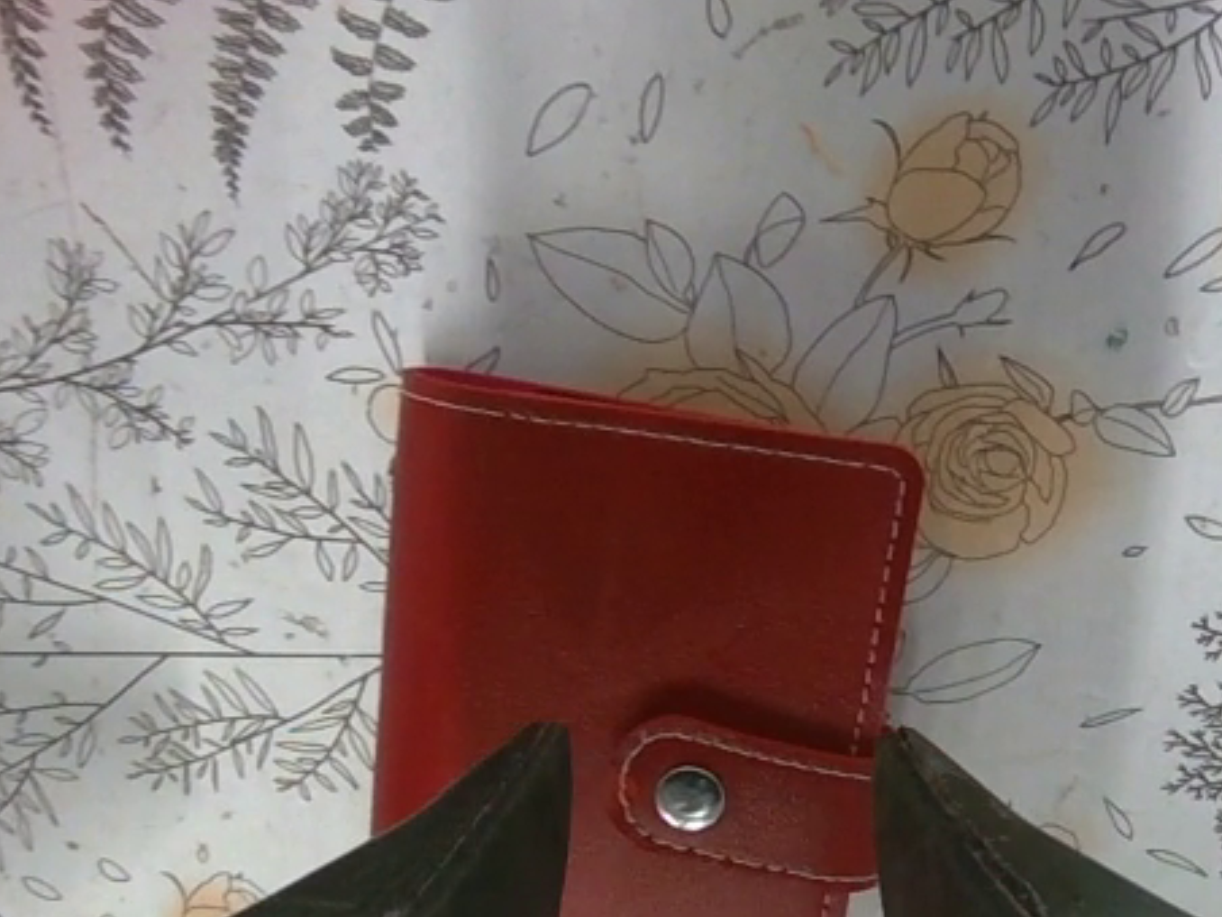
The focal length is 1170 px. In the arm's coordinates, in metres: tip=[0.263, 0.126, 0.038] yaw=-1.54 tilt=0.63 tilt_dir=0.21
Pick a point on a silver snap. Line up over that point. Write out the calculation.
Silver snap: at (693, 799)
Spot straight below the gripper: (731, 720)
Error right in the image ~ -0.005 m
Error up in the image ~ -0.012 m
Image right, in the arm's axes = (cos(yaw), sin(yaw)) = (cos(-1.54), sin(-1.54)) = (0.031, -1.000)
Image up, in the arm's axes = (-sin(yaw), cos(yaw)) = (1.000, 0.031)
Move = error right * image right + error up * image up = -0.005 * (0.031, -1.000) + (-0.012) * (1.000, 0.031) = (-0.012, 0.005) m
Target = tip + move = (0.263, 0.126) + (-0.012, 0.005) = (0.251, 0.131) m
Length of the move = sqrt((-0.012)**2 + 0.005**2) = 0.013 m
Lined up before moving (within 0.02 m)? 0.013 < 0.02, so yes
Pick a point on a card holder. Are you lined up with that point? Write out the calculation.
Card holder: at (644, 555)
Spot straight below the gripper: (731, 720)
Error right in the image ~ -0.011 m
Error up in the image ~ 0.022 m
Image right, in the arm's axes = (cos(yaw), sin(yaw)) = (cos(-1.54), sin(-1.54)) = (0.031, -1.000)
Image up, in the arm's axes = (-sin(yaw), cos(yaw)) = (1.000, 0.031)
Move = error right * image right + error up * image up = -0.011 * (0.031, -1.000) + 0.022 * (1.000, 0.031) = (0.022, 0.012) m
Target = tip + move = (0.263, 0.126) + (0.022, 0.012) = (0.285, 0.138) m
Length of the move = sqrt(0.022**2 + 0.012**2) = 0.025 m
Lined up (within 0.02 m)? 0.025 >= 0.02, so no
